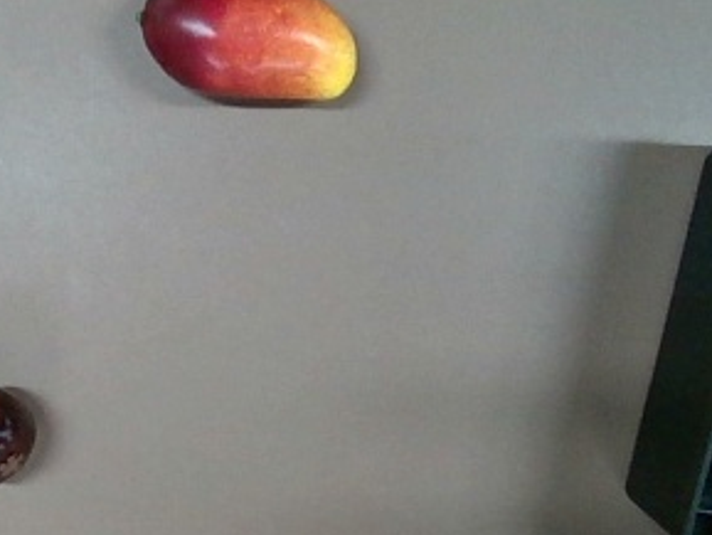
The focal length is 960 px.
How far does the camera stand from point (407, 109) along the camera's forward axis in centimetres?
59.9

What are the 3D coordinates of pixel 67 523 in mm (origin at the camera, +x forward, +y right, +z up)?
(574, -182, -162)

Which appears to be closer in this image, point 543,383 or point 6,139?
point 6,139

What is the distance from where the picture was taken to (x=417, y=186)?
23.64 inches

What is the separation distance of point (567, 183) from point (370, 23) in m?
0.15

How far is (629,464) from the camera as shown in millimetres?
622

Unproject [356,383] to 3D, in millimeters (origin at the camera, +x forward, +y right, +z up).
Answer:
(597, -1, -73)

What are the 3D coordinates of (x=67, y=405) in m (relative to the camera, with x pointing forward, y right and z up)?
(0.573, -0.179, -0.085)

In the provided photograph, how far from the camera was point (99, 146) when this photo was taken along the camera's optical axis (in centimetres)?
57.3

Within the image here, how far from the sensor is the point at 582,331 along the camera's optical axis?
617 mm

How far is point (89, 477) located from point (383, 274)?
22.2 centimetres

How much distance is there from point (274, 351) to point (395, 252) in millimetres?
95

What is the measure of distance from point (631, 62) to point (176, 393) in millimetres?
336

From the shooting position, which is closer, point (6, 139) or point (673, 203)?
point (6, 139)

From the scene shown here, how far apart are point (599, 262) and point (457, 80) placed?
141 mm

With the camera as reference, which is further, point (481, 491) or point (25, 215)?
point (481, 491)

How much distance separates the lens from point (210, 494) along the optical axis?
58.6cm

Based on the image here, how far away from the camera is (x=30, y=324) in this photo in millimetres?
569

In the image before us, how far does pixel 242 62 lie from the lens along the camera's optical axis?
53.5 centimetres

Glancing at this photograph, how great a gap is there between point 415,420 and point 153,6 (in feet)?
0.95

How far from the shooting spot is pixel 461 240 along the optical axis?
1.985 ft
